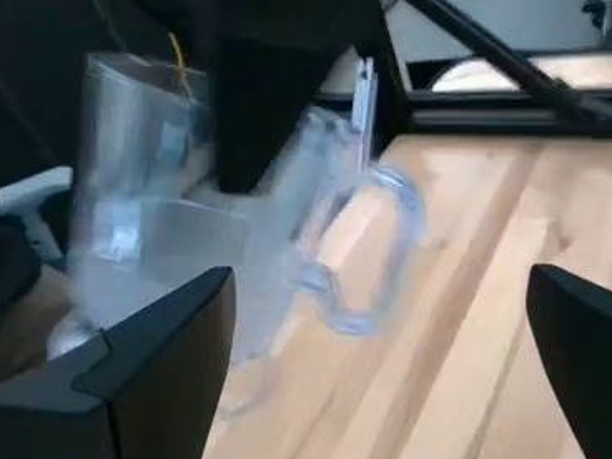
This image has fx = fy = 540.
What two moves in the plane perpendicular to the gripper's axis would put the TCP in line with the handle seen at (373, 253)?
1.3 in to the right, then 7.0 in down
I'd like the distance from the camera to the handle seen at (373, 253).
20.3 in
